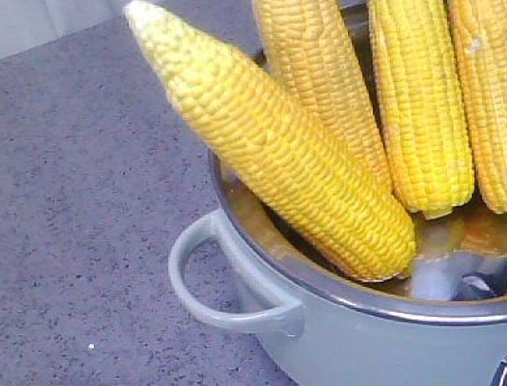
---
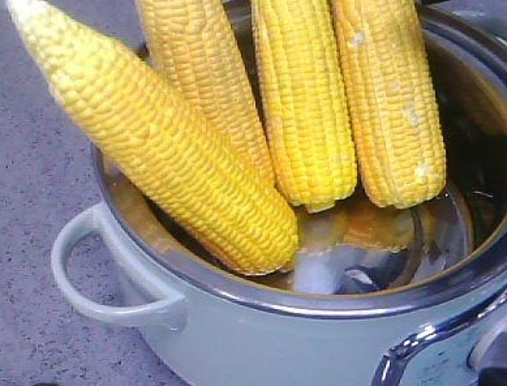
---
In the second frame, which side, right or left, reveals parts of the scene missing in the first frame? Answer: right
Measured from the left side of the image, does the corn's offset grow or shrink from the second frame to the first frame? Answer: grow
